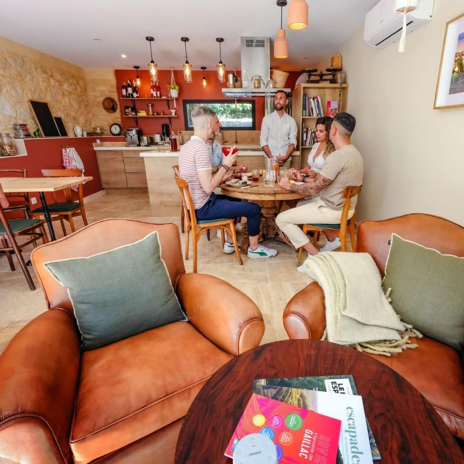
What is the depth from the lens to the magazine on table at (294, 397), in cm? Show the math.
Edges: (253, 382), (380, 455)
Physical span across the line of sight ≈ 42.6 cm
Apparent span = sqrt((380 - 253)^2 + (455 - 382)^2) = 146 px
Focal length ≈ 280 px
Distance from the camera = focal length * physical span / apparent span = 280 * 42.6 / 146 = 81.7 cm
